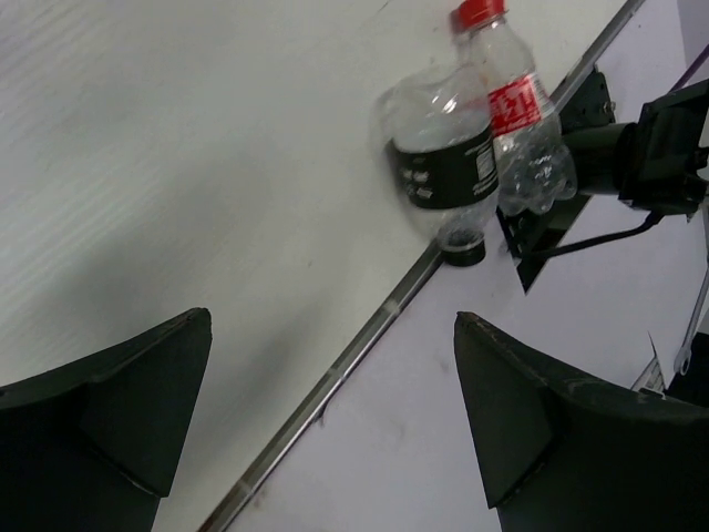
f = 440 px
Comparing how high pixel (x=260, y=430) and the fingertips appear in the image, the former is lower.
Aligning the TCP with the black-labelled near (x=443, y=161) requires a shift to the right.
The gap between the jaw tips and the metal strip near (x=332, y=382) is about 16.8 cm.
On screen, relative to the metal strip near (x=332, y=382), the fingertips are higher.
